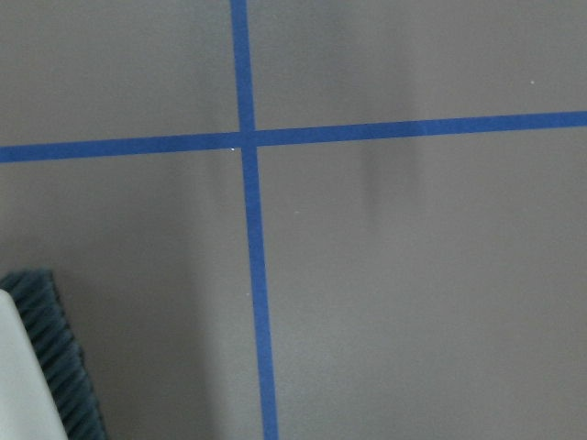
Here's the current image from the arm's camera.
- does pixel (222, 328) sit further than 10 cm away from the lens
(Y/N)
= Y.
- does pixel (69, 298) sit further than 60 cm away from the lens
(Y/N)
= N.
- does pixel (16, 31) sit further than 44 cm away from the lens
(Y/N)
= N.
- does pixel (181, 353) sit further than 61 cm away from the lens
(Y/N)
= N.
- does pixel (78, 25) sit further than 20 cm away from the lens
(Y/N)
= Y.
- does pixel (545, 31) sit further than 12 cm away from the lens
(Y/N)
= Y.
